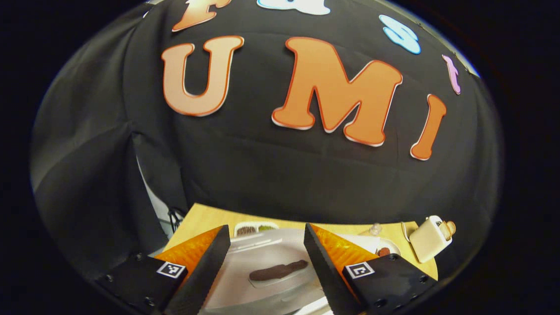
Is pixel (172, 117) nearer the camera than pixel (247, 74) is? Answer in JSON. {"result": false}
Pixel (198, 272) or pixel (298, 139), which one's closer? Answer in JSON. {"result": "pixel (198, 272)"}
distance camera pixel (392, 198)
Report lengths in cm. Answer in JSON. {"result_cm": 51.3}
What is the distance between the camera and pixel (304, 72), in cm? Answer in JSON. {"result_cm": 35.9}
Camera-to-pixel (290, 208) range, in cm? Answer in JSON. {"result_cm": 57.0}
What's the distance between pixel (198, 272) and pixel (172, 117), in cm? Answer in JSON. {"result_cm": 61.0}
